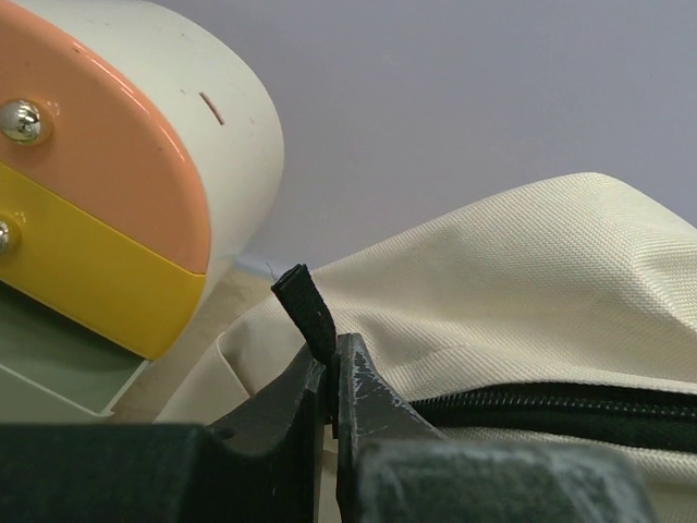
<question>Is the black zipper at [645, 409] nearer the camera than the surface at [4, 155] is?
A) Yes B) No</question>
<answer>A)</answer>
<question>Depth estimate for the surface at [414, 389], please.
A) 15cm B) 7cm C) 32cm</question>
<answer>A)</answer>
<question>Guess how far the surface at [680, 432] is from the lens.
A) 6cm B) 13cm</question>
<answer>B)</answer>
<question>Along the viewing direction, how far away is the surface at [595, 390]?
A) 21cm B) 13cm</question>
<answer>B)</answer>
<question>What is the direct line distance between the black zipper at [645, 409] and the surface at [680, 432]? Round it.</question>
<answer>1cm</answer>
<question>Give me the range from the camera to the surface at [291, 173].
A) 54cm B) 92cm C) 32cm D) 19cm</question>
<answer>A)</answer>
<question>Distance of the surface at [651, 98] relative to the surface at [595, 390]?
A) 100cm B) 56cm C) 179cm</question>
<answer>B)</answer>
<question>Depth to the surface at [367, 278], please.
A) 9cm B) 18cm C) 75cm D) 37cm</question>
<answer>B)</answer>
